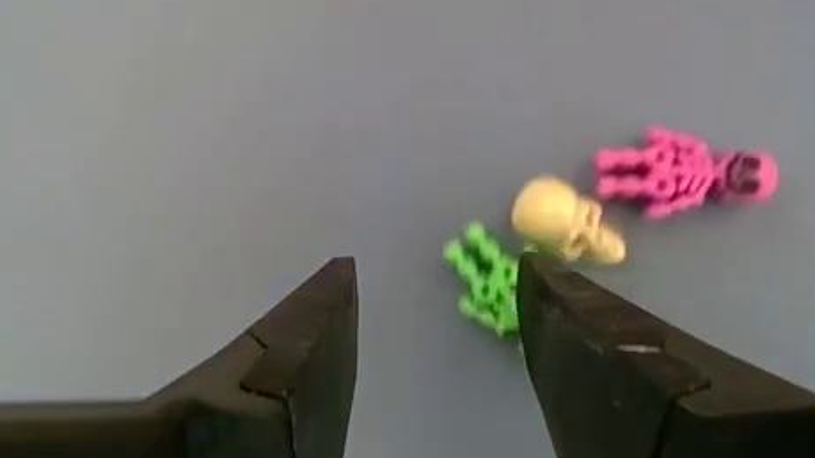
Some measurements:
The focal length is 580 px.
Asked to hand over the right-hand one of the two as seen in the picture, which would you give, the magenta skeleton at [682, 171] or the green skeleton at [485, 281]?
the magenta skeleton

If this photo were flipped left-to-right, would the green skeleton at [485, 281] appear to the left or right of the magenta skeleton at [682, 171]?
right

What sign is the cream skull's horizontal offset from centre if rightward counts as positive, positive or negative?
positive

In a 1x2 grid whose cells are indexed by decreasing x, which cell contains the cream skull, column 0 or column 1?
column 0

